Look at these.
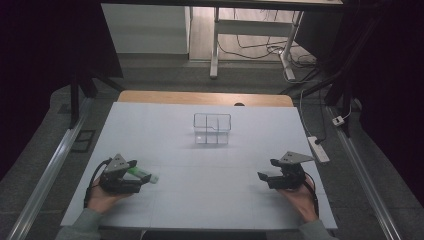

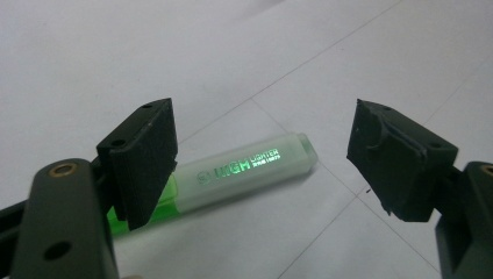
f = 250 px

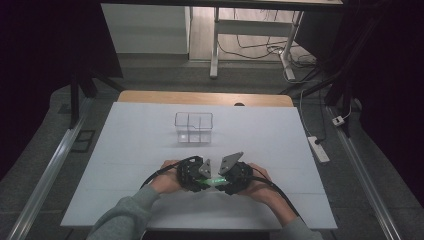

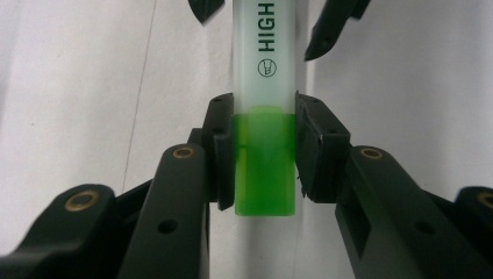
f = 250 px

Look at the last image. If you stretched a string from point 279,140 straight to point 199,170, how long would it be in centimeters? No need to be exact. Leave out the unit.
3
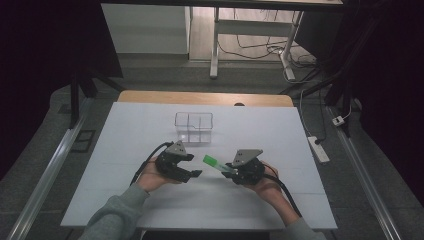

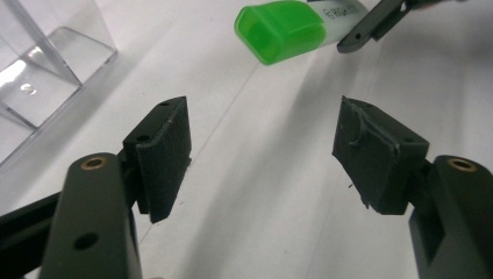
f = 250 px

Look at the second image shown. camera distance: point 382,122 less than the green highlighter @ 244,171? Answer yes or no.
Yes.
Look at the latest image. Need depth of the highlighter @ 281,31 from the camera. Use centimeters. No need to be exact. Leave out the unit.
11
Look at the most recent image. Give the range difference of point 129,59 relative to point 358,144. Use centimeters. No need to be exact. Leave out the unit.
11
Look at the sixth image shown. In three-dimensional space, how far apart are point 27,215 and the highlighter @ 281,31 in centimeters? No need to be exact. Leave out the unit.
10
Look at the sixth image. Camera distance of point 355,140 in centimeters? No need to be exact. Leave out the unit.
10
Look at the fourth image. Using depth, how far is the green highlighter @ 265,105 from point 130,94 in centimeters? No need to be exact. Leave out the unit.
9
